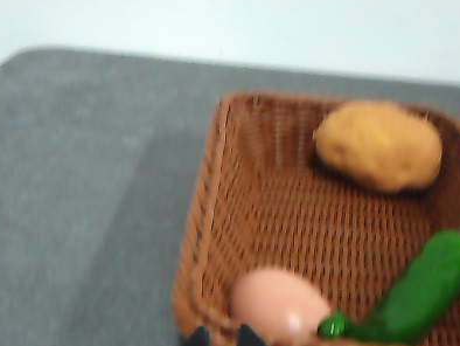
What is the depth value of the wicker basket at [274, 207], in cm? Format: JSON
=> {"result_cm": 38.9}
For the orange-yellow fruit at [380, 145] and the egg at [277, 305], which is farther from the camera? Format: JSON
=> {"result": "orange-yellow fruit"}
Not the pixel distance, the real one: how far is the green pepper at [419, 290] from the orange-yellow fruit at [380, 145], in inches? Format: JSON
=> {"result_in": 5.4}
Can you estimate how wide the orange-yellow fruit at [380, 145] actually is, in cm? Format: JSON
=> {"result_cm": 9.2}
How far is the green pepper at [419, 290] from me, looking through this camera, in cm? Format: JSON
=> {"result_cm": 27.3}
